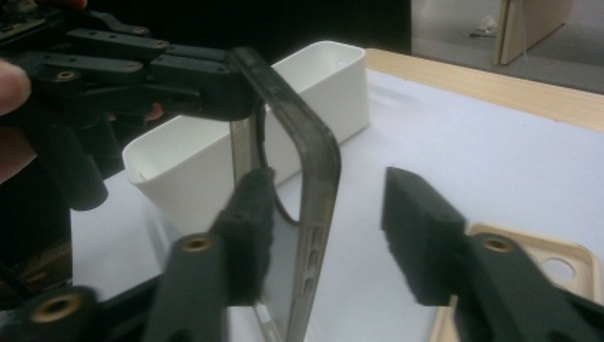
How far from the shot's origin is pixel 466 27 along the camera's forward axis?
6.604 feet

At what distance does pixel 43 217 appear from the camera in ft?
3.828

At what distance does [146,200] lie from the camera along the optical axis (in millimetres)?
408

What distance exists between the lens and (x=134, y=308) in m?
0.064

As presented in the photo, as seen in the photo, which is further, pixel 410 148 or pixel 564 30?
pixel 564 30

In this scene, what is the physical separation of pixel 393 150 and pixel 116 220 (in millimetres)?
356

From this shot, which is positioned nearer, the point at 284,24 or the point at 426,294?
the point at 426,294

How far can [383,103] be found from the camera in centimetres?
42.5

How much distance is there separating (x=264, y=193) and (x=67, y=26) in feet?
0.480

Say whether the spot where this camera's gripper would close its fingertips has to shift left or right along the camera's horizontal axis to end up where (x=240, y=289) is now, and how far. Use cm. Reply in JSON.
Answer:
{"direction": "left", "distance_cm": 2.3}

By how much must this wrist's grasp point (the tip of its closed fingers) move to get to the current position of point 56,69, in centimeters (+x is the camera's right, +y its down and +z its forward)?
(-10.6, -4.7, 0.9)

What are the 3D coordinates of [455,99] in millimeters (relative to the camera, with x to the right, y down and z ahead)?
(195, -91, 391)

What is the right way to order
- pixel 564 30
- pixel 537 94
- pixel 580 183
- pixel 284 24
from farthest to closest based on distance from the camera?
pixel 564 30 → pixel 284 24 → pixel 537 94 → pixel 580 183

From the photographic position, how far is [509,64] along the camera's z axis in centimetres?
159.5

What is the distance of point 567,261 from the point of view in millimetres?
217

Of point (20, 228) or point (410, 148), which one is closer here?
point (410, 148)

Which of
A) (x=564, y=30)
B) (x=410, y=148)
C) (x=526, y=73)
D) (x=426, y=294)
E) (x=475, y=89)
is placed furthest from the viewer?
(x=564, y=30)

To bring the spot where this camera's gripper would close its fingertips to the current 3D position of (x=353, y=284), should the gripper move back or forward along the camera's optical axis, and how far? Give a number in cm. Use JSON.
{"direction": "forward", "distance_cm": 13.7}

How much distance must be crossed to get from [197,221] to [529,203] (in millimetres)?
304

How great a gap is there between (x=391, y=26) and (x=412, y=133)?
0.960m

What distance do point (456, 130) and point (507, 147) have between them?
0.055 m

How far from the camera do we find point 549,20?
1608 mm

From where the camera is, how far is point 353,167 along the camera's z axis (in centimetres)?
34.8

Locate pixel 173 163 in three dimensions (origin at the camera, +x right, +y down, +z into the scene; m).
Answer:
(-0.149, -0.009, 0.359)

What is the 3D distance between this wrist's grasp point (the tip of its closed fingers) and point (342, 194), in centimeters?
21.4

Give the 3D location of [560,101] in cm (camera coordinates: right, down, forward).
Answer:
(31.0, -8.3, 36.8)

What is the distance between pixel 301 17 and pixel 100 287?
894 millimetres
